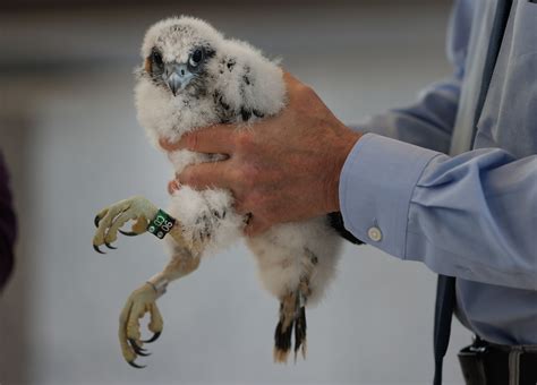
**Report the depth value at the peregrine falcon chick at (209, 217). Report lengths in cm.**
Roughly 93.6 centimeters.

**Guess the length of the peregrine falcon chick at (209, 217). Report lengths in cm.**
Roughly 29.0 centimeters.

